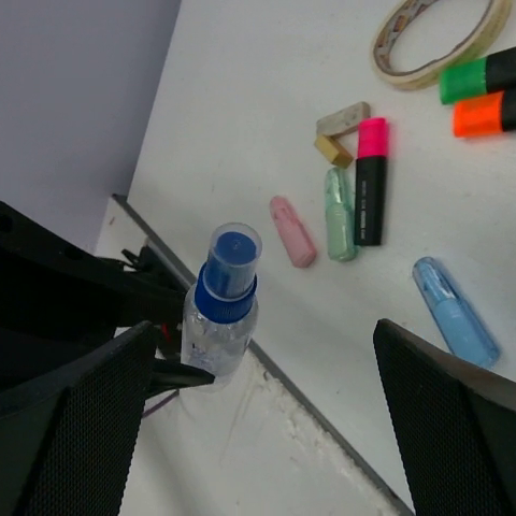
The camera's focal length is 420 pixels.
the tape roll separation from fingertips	0.26 meters
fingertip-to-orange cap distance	0.22 meters
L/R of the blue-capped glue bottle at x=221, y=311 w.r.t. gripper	left
